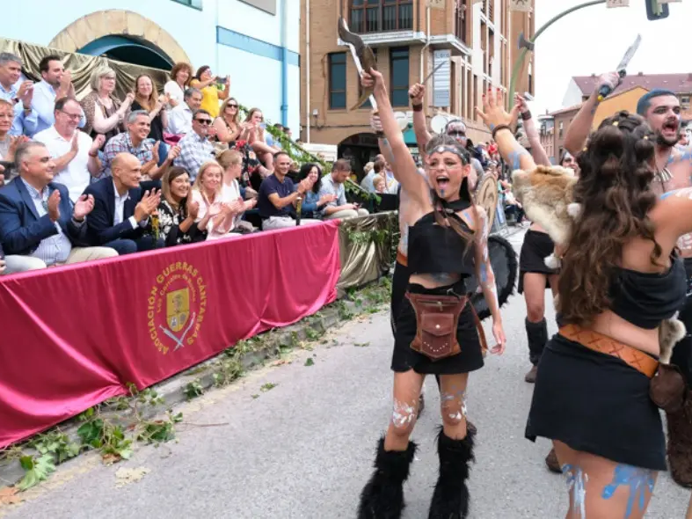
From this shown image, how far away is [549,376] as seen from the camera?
89.4 inches

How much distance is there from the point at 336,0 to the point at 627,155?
105 feet

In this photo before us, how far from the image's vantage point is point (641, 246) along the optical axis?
2090 millimetres

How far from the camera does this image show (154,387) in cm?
519

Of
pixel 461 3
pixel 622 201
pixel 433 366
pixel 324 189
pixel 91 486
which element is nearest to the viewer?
pixel 622 201

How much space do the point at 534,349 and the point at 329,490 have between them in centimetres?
254

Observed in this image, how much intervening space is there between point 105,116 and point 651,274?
737 centimetres

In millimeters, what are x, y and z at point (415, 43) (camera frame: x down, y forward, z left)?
(-10530, 31323, -3396)

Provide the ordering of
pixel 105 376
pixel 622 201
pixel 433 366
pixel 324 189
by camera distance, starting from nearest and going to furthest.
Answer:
pixel 622 201
pixel 433 366
pixel 105 376
pixel 324 189

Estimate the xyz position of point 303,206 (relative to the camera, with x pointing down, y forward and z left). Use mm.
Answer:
(-773, 9401, 610)

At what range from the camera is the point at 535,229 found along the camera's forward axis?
17.7 feet

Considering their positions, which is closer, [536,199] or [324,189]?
[536,199]

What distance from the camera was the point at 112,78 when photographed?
8.01m

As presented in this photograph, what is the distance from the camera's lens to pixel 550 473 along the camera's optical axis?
12.4ft

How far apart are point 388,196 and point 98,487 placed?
358 inches

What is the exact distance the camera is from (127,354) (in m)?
4.89

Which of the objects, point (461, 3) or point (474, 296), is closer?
point (474, 296)

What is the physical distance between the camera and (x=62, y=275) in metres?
4.39

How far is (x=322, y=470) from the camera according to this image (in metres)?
3.87

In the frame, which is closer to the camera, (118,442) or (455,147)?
(455,147)

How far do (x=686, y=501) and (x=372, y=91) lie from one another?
2796mm

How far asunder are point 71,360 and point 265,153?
6384 mm

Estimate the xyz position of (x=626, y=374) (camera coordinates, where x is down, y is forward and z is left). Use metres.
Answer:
(0.38, 2.11, -0.94)
